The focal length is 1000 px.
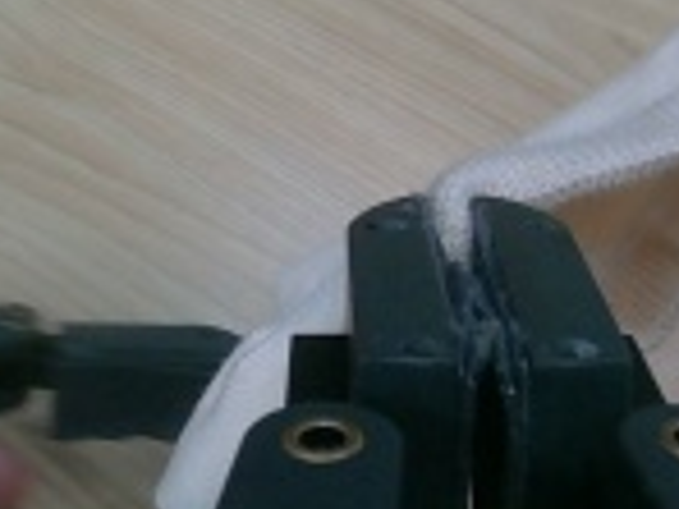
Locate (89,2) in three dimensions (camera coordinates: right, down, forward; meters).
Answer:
(-0.077, -0.078, 0.307)

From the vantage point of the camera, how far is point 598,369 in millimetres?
78

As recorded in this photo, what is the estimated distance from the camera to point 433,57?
0.27 meters

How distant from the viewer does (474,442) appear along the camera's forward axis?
0.09 m

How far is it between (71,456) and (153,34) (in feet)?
0.42

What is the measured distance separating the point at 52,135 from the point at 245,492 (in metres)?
0.23

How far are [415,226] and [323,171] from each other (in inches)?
5.98

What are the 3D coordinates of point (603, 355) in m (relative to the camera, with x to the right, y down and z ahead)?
(0.021, 0.008, 0.079)

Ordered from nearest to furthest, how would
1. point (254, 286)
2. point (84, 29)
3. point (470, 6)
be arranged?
point (254, 286), point (470, 6), point (84, 29)

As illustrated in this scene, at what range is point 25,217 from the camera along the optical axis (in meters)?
0.27

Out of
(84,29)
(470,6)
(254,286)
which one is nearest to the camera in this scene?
(254,286)

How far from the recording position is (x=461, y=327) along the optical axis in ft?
0.29

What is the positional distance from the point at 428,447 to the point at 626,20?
20.4cm

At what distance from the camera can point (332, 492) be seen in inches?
2.65

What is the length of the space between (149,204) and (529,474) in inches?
7.81

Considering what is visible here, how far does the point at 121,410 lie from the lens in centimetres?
19.4

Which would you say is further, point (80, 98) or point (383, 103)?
point (80, 98)

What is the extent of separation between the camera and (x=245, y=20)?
0.947 feet

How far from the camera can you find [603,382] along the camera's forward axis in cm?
7.8

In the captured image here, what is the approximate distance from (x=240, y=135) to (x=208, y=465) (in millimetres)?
137

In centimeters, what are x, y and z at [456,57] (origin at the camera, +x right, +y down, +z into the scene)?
(3.1, -5.3, 26.4)

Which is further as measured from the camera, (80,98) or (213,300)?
(80,98)
